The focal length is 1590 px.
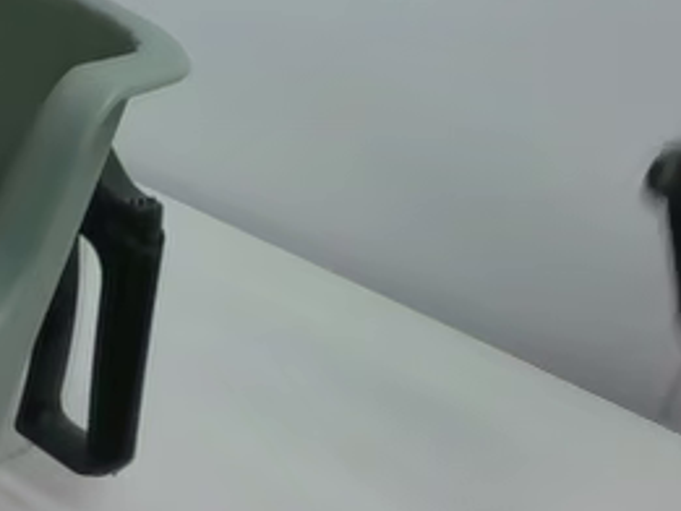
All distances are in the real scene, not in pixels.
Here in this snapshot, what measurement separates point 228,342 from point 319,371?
4.5 centimetres

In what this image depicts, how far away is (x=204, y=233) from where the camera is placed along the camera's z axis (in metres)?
0.88

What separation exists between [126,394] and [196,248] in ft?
1.12

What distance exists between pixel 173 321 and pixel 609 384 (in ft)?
0.93

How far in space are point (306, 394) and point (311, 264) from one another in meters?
0.20

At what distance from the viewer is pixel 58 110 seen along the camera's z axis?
22.8cm

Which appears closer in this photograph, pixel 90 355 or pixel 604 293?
pixel 90 355

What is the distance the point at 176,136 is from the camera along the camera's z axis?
3.022 feet

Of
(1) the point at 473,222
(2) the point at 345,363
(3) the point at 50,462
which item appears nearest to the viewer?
(3) the point at 50,462

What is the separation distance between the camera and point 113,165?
494mm

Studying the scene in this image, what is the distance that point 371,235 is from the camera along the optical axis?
0.91 metres

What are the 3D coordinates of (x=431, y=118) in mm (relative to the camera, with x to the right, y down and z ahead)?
(51, -76, 889)

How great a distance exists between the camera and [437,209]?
89.9 centimetres

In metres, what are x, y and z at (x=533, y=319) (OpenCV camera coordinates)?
(0.106, 0.035, 0.901)

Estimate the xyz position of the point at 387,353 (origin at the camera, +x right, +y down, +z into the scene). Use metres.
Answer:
(0.023, 0.049, 0.804)

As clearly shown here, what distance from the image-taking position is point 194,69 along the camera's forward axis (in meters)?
0.91

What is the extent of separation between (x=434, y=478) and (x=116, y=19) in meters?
0.42

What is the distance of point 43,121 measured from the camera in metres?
0.23

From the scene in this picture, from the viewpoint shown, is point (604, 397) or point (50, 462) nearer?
point (50, 462)

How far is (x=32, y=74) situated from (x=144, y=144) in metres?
0.63

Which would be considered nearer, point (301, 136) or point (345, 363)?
point (345, 363)

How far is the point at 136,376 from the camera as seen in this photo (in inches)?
20.07

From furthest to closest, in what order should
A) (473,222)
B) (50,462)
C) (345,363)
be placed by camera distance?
(473,222)
(345,363)
(50,462)
